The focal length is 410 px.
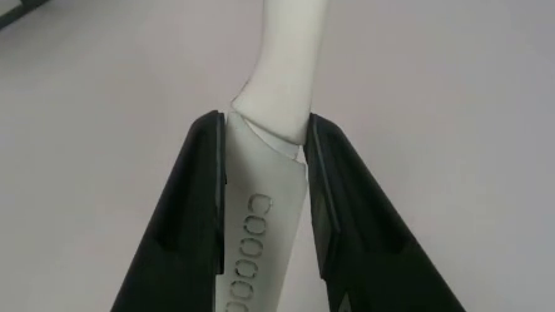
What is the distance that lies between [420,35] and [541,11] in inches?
5.19

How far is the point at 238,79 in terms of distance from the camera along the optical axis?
1.237 feet

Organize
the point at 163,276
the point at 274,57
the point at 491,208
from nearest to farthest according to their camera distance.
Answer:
the point at 163,276, the point at 274,57, the point at 491,208

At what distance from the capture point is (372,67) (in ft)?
1.357

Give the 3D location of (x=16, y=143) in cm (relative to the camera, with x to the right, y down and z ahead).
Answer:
(-21.8, -1.0, 32.0)

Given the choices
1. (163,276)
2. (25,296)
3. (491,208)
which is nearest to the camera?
(163,276)

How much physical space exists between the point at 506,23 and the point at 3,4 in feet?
1.671

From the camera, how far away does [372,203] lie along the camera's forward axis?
0.309ft

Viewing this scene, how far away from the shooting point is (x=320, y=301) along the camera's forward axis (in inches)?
12.72

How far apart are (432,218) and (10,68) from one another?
0.394 metres

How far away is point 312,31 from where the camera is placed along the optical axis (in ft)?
0.364

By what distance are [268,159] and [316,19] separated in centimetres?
4.0

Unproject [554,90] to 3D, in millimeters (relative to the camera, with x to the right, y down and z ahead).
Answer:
(277, -66, 439)

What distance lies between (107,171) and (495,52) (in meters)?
0.401

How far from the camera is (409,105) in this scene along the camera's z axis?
0.406 metres

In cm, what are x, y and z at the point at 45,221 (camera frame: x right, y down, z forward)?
(-18.2, 5.1, 30.5)

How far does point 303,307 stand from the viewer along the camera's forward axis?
0.320 metres

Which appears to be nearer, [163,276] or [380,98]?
[163,276]

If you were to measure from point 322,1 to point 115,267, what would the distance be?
0.269 m

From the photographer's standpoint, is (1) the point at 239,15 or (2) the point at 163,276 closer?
(2) the point at 163,276

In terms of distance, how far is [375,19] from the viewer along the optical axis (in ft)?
1.429

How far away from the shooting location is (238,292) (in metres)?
0.130

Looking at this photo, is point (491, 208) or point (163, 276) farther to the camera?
point (491, 208)
